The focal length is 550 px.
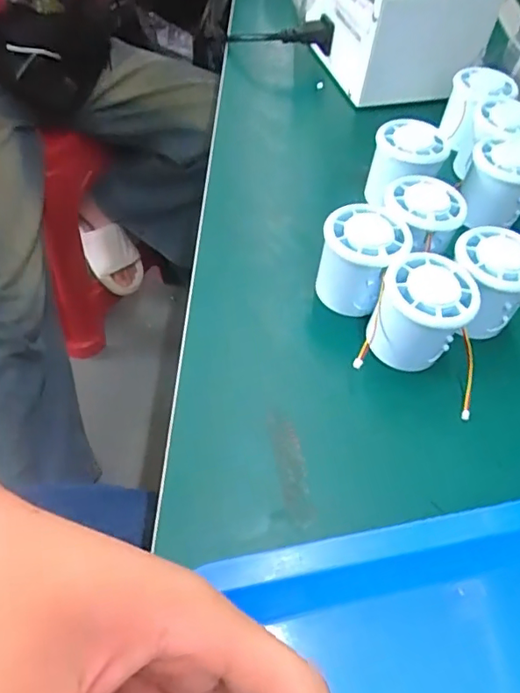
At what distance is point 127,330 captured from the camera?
4.330ft

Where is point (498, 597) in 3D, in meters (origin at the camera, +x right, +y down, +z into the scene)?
(0.118, 0.124, 0.270)

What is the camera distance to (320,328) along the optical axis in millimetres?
399

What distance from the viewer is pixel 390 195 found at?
1.267ft

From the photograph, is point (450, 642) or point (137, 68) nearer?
point (450, 642)

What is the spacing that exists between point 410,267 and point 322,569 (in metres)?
0.187

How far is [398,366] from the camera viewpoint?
13.96 inches

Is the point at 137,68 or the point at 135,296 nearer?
the point at 137,68

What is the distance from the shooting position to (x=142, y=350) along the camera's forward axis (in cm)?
133.2

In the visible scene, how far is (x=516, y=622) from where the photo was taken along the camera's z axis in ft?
0.879

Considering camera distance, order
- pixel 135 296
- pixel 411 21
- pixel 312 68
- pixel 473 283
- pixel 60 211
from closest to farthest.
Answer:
pixel 473 283
pixel 411 21
pixel 312 68
pixel 60 211
pixel 135 296

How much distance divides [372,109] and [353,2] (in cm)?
9.7

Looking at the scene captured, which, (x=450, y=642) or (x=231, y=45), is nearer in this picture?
(x=450, y=642)

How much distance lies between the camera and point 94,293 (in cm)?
115.1

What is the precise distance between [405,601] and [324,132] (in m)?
0.440

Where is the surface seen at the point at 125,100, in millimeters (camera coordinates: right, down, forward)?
(-218, -399, 890)

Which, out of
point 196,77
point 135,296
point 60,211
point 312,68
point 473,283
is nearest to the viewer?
point 473,283

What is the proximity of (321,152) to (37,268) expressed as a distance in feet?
1.684

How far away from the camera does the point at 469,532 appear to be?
0.264m

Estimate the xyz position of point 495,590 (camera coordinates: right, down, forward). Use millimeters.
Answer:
(117, 122, 270)

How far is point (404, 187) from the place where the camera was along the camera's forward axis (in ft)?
1.287

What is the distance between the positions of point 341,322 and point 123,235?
0.818 meters

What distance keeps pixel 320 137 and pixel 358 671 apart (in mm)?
458
